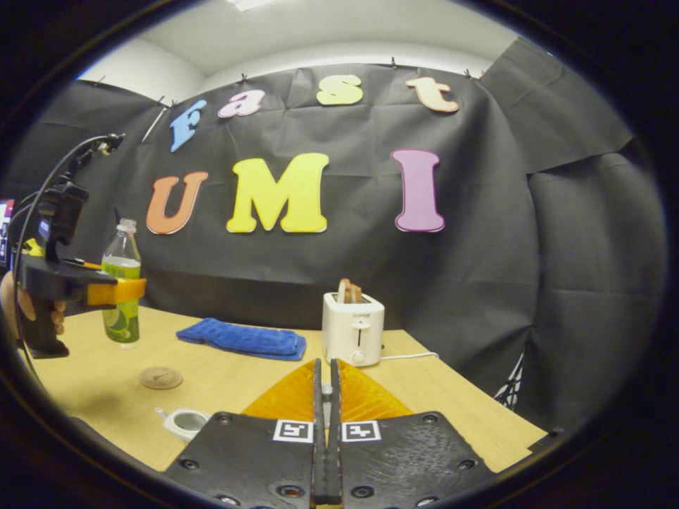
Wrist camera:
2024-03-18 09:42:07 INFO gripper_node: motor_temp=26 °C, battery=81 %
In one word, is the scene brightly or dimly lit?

Brightly

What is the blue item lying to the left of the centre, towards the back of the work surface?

It is a folded blue cloth.

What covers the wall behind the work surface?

Black sheeting

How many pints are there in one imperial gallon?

There are eight pints in one imperial gallon.

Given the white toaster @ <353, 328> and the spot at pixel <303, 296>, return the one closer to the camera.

The white toaster @ <353, 328>

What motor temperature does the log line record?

26 °C

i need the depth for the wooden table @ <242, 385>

Approximately 33.2 cm

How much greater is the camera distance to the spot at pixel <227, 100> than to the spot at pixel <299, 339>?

Approximately 22.3 cm

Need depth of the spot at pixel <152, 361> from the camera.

Approximately 31.9 cm

